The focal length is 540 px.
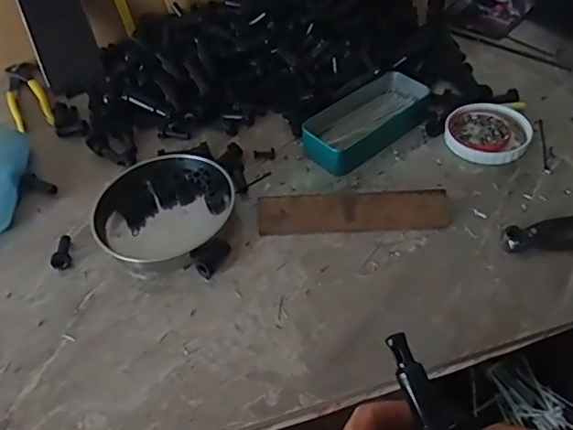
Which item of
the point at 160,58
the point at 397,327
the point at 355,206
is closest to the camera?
the point at 397,327

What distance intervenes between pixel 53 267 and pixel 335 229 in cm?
27.7

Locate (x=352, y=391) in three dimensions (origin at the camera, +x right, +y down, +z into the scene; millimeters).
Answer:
(53, 140, 428)

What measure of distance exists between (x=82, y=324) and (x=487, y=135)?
46.2cm

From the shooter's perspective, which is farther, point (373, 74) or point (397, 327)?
point (373, 74)

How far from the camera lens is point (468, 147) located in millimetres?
587

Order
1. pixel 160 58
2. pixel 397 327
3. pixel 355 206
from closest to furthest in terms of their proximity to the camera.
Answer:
1. pixel 397 327
2. pixel 355 206
3. pixel 160 58

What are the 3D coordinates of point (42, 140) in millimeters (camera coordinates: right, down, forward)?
(-302, -92, 669)

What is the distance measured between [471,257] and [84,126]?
482mm

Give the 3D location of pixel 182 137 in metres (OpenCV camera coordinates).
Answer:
(-0.125, -0.093, 0.653)

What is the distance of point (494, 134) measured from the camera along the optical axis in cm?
60.4

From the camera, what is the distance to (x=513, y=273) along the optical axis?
486mm

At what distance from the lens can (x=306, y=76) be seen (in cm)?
67.2

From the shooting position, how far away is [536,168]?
57.3cm

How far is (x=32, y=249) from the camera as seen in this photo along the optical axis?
55.7 centimetres

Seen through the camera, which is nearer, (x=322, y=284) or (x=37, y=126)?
(x=322, y=284)

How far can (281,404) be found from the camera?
41.7cm

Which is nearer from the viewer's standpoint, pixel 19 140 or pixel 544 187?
pixel 544 187

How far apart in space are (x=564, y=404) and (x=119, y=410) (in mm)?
1020

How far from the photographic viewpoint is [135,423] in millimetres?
414

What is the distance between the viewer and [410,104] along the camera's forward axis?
2.115ft

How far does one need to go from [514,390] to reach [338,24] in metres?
0.90

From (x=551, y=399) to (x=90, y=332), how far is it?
1.02 meters
